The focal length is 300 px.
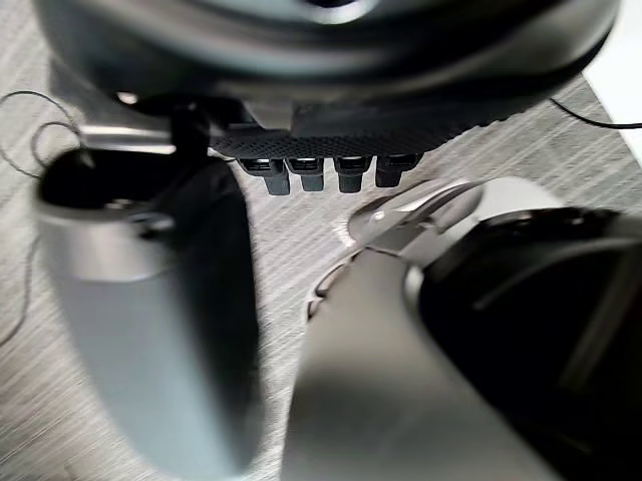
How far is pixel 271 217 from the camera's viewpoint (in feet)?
2.052

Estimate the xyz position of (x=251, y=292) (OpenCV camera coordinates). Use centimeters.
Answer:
(-1.5, 0.9, 5.9)

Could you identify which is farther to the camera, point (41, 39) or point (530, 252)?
point (41, 39)

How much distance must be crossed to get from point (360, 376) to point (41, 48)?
34.43 inches

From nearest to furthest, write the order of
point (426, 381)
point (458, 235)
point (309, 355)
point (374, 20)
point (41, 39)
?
point (374, 20) < point (426, 381) < point (309, 355) < point (458, 235) < point (41, 39)

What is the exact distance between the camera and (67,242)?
41 mm

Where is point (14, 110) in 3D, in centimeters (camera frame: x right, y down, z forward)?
(-64.8, -28.3, 61.4)

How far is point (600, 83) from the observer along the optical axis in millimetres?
480

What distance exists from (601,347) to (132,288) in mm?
86

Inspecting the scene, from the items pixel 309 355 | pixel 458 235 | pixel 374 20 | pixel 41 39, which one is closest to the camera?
pixel 374 20

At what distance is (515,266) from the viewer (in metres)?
0.088

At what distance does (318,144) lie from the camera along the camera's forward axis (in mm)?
73

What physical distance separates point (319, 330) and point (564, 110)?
644 mm

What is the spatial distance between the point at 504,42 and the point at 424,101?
0.013 meters

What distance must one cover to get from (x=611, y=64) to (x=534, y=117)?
11.7cm

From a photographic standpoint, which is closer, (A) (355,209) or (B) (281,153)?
(B) (281,153)

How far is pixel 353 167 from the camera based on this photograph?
11.5cm

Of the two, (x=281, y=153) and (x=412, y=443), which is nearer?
(x=412, y=443)

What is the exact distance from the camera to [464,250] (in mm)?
107

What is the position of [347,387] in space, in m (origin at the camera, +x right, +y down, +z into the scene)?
(0.005, 0.032, 0.069)

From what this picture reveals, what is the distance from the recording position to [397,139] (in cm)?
6.7

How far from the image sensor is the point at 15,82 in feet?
1.969
